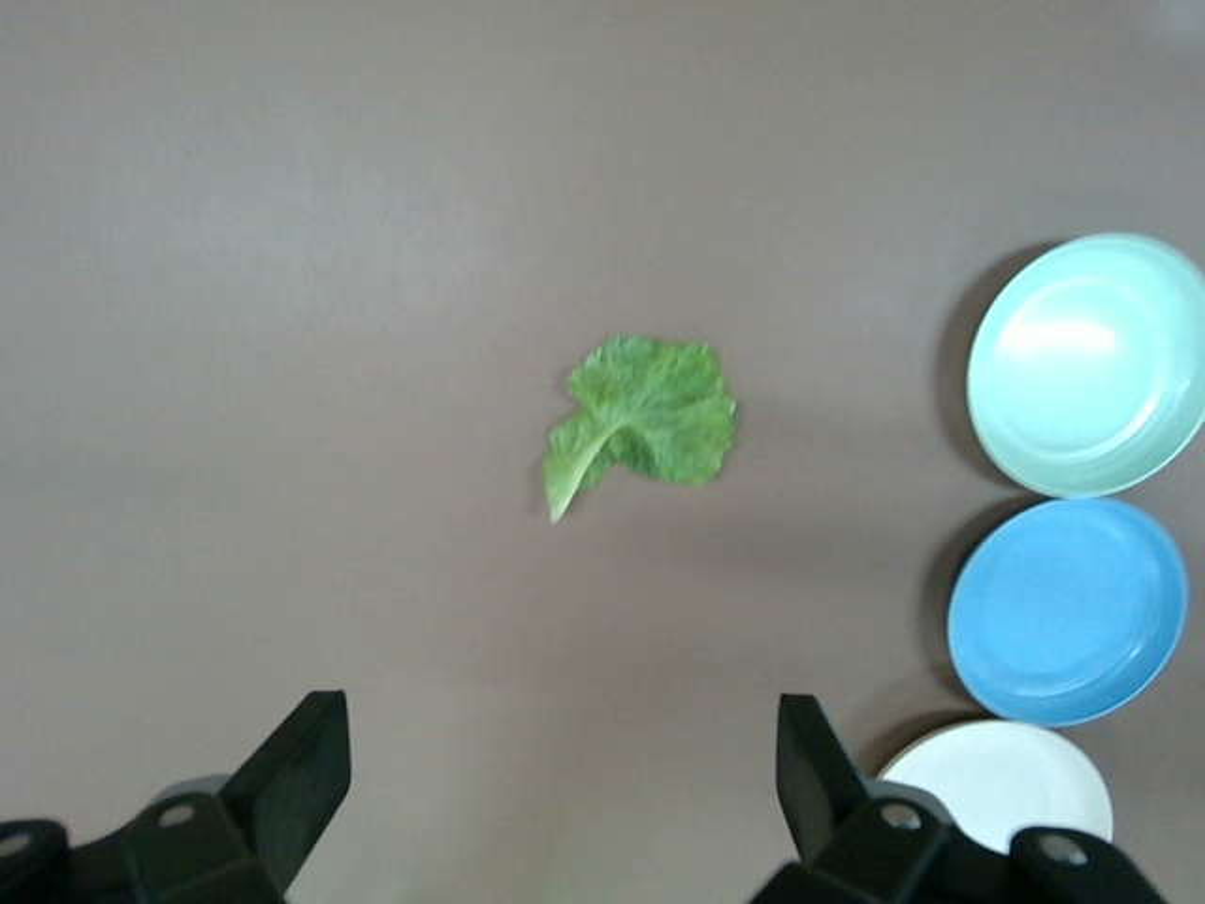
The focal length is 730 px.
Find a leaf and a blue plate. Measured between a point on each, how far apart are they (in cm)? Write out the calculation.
Leaf: at (654, 415), depth ≈ 55.7 cm
Blue plate: at (1068, 611), depth ≈ 61.2 cm
Offset in the image plane ≈ 39.0 cm
Depth offset = 61.2 - 55.7 = 5.5 cm
Straight-line distance = sqrt(offset in the image plane^2 + depth offset^2) = sqrt(39.0^2 + 5.5^2) = 39.4 cm
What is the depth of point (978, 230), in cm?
55.6
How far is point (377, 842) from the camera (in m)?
0.64
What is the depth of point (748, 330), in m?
0.56
